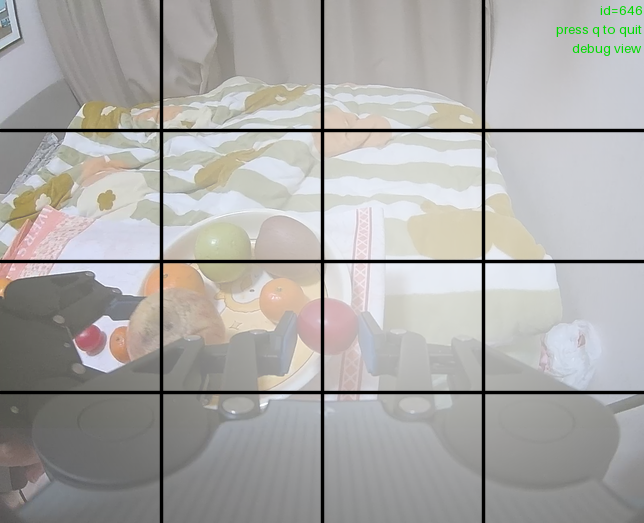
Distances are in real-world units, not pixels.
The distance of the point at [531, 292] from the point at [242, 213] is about 38.7 centimeters.
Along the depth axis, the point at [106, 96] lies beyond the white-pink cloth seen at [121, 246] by 83.1 centimeters.
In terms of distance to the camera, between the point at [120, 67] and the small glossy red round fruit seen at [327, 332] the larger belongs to the point at [120, 67].
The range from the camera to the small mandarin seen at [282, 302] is 22.9 centimeters.
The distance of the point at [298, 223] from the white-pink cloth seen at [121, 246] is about 26.0 centimeters.
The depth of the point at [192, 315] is 17.4 centimeters.
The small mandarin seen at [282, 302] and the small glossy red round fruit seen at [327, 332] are 10.1 centimeters apart.
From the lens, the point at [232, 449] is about 4.3 centimeters away.
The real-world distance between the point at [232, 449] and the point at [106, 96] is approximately 185.5 centimeters.
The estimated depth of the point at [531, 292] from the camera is 34.2 centimeters.
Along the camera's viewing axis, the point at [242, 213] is 30.0 centimeters out.
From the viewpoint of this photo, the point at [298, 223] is 26.3 centimeters away.
